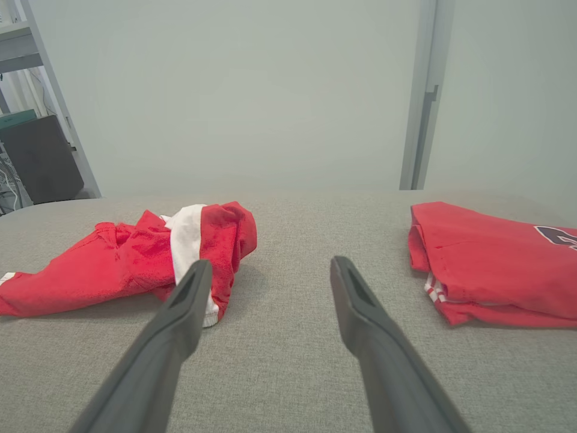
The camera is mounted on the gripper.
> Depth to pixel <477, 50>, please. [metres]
roughly 0.697 m
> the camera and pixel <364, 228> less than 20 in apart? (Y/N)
Y
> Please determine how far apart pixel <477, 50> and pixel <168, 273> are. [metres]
roughly 0.799 m
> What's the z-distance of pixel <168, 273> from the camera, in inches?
roughly 10.3 in
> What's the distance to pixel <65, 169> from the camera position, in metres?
roughly 1.755 m
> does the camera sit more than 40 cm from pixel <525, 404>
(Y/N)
N
